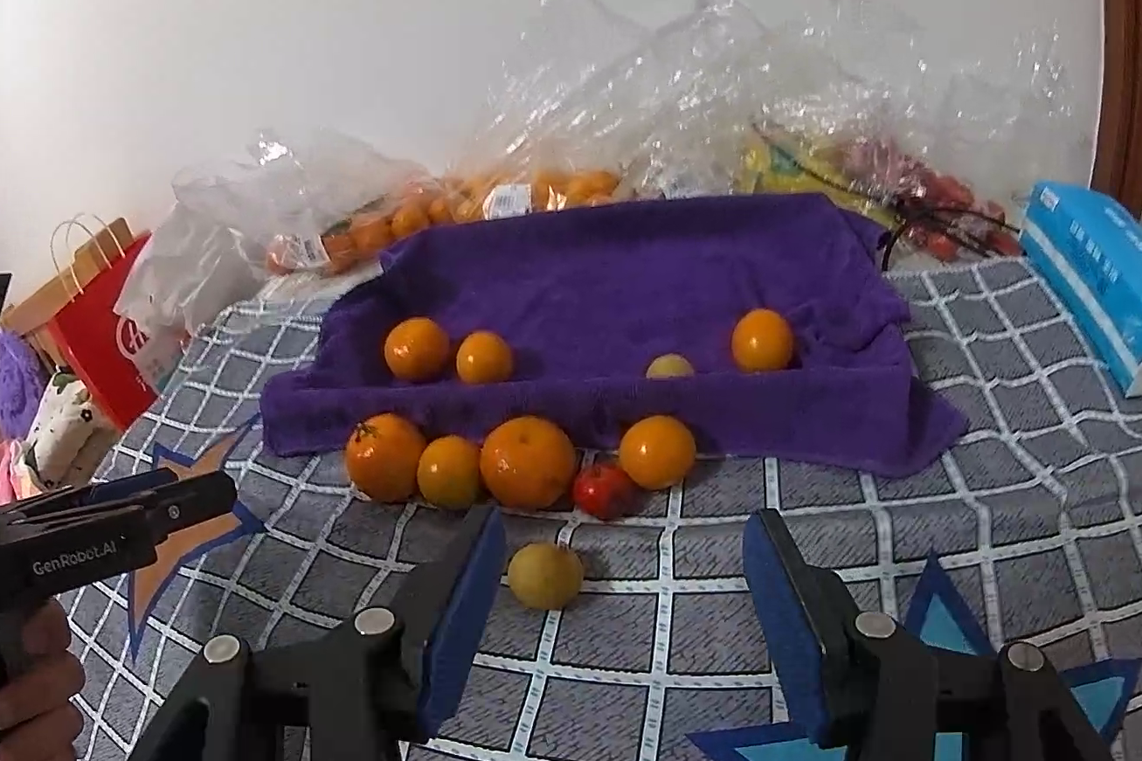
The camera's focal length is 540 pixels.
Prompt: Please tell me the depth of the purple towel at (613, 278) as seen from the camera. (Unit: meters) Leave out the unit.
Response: 0.374

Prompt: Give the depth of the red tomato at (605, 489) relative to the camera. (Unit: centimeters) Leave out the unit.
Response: 22.2

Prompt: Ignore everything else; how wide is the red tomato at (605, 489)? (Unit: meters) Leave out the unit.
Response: 0.028

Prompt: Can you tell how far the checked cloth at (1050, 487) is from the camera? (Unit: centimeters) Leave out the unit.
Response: 17.3

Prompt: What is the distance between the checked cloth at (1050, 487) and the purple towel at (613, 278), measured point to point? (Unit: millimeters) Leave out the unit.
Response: 301

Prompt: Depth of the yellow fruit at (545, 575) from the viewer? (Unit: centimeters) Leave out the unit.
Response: 19.0

